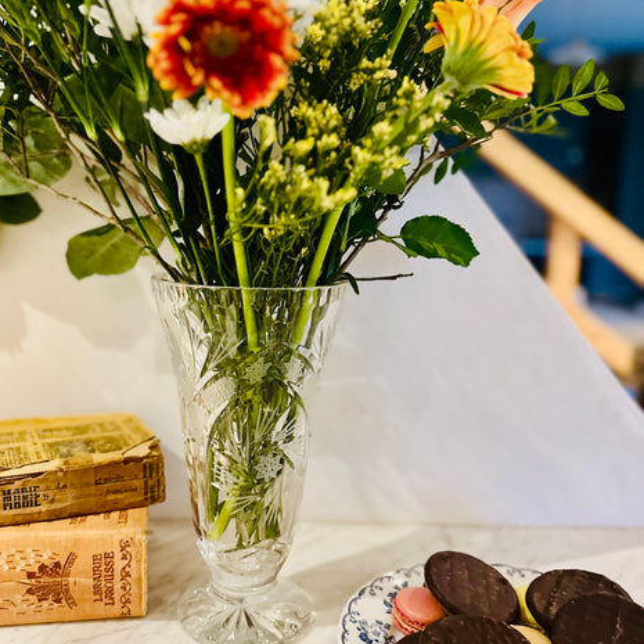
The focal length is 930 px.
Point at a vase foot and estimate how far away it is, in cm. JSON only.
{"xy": [247, 618], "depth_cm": 63.2}
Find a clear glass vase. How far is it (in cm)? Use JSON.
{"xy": [245, 446], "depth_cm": 59.1}
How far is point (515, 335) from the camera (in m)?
0.802
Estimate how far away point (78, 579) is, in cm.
63.2
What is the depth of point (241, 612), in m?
0.637
